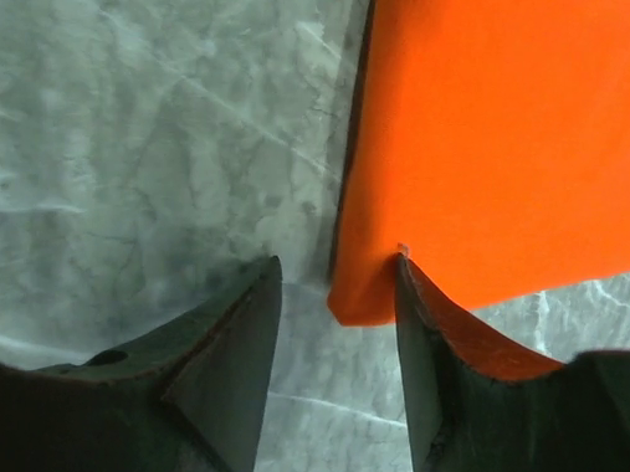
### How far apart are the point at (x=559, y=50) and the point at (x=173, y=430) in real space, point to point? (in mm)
Around 156 mm

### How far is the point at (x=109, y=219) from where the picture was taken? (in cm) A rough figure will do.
Around 13 cm

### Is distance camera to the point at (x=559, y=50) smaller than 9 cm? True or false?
False

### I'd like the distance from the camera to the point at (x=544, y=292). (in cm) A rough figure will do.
Around 23 cm

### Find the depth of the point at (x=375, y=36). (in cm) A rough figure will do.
Around 13 cm

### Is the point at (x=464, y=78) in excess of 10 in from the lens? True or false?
False

